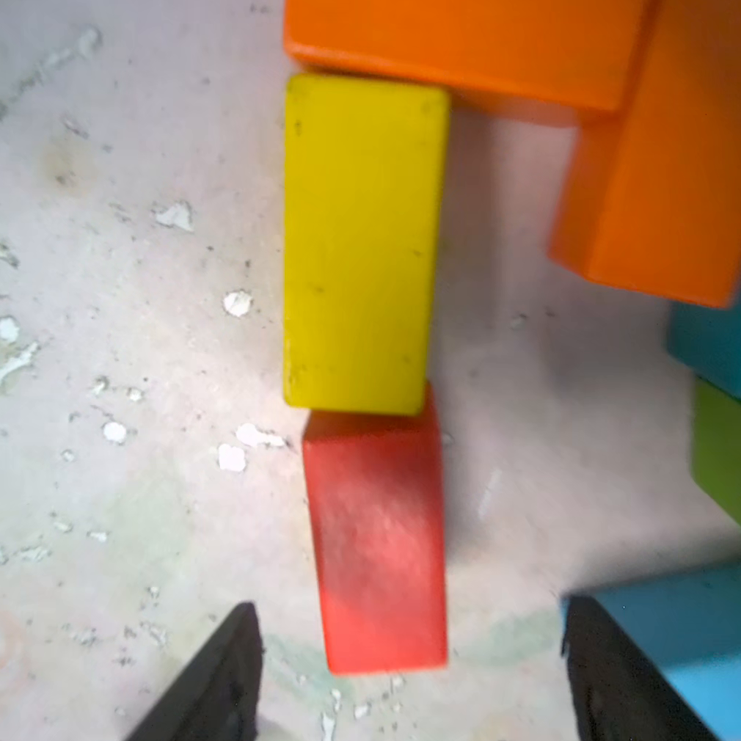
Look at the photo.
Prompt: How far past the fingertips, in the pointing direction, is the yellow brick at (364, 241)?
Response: 27 mm.

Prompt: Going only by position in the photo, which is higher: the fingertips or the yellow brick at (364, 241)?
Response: The yellow brick at (364, 241).

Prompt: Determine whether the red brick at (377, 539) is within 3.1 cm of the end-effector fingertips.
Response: Yes.

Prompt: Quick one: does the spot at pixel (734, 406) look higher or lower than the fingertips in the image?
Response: Higher.

